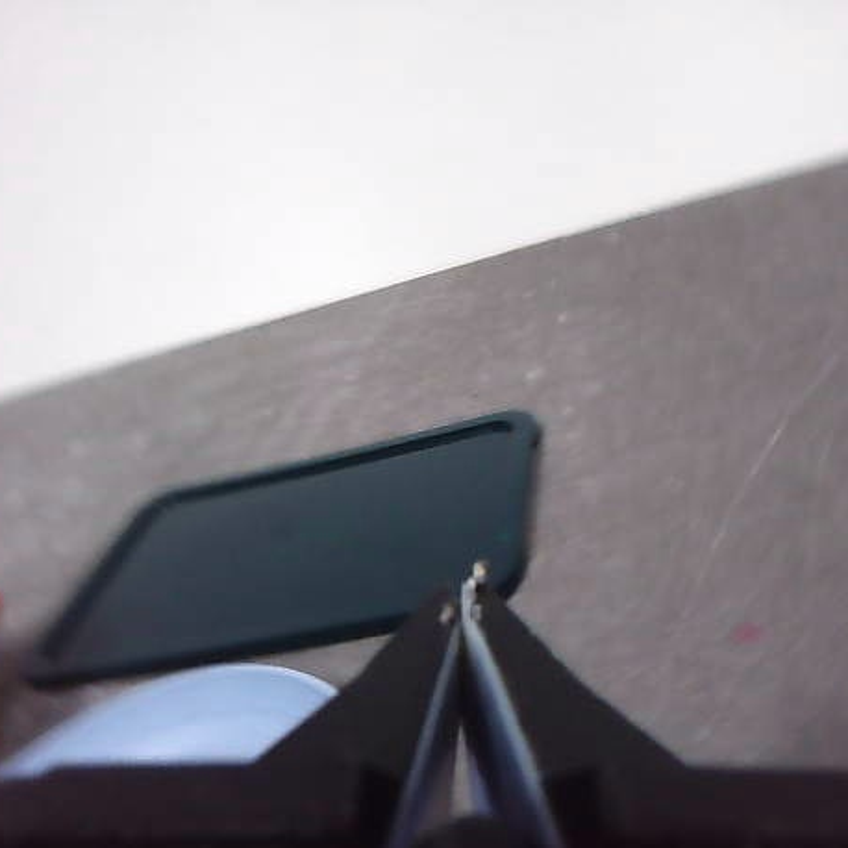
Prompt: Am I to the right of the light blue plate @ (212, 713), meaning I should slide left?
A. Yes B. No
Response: A. Yes

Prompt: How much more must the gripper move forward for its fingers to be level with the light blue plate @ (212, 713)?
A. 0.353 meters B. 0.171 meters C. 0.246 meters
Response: B. 0.171 meters

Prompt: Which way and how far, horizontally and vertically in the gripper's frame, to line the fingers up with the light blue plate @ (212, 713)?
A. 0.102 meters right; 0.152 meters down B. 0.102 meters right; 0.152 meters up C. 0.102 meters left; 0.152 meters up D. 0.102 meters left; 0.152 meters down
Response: D. 0.102 meters left; 0.152 meters down

